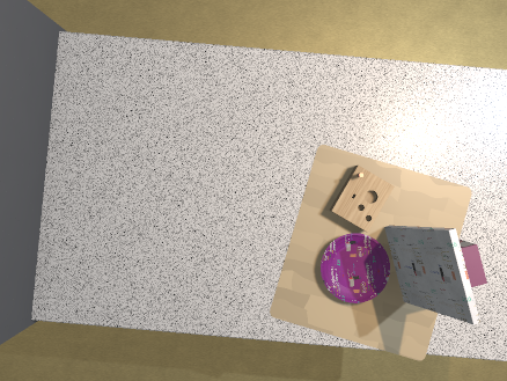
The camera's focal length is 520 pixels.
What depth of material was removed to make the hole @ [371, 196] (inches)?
0.5
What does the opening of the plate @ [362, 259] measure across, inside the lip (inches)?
4.9
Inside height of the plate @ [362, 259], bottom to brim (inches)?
0.5
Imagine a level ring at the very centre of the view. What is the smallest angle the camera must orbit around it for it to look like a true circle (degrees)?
1
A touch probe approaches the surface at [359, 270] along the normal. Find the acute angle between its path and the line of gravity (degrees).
0
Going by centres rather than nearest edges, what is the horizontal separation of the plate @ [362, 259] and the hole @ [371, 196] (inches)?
5.4
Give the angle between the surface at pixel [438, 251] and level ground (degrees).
76
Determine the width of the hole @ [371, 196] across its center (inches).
1.0
